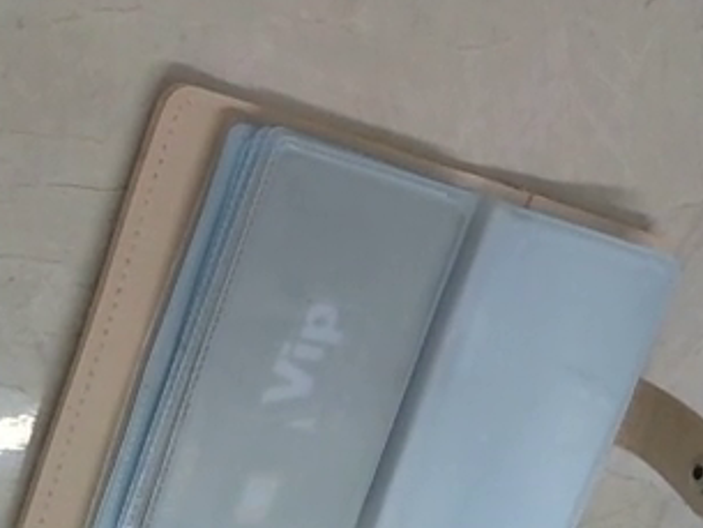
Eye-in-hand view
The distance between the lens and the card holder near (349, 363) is 20.7 cm.
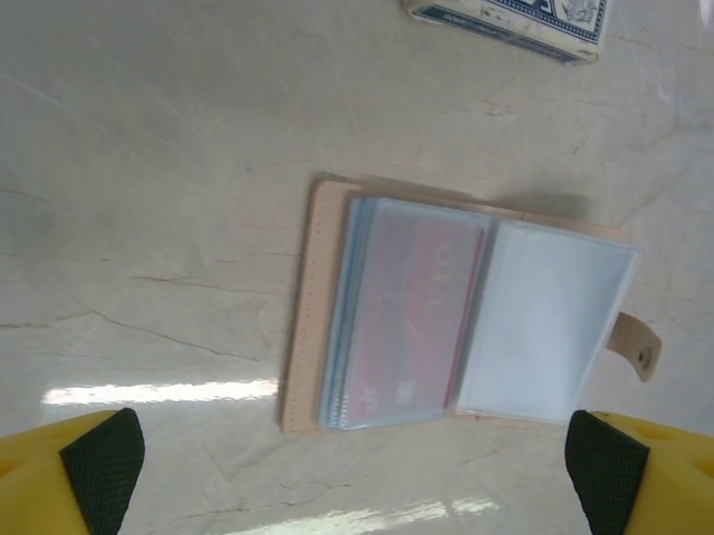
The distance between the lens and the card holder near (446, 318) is 19.1 cm.
